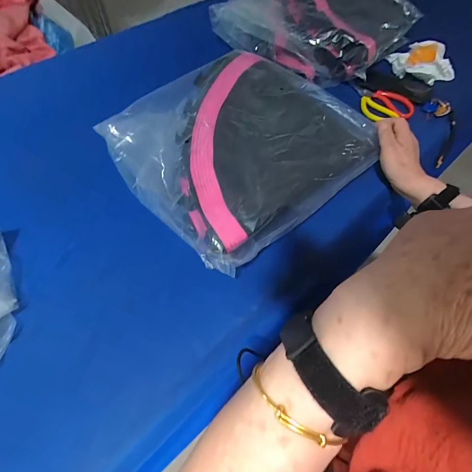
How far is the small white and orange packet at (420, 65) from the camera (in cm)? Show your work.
Endpoints: (386, 60), (449, 60)
Physical span ≈ 15.8 cm
Span in pixels = 449 - 386 = 63 px
Focal length ≈ 290 px
Depth = focal length · physical span / span in pixels = 290 · 15.8 / 63 = 72.7 cm
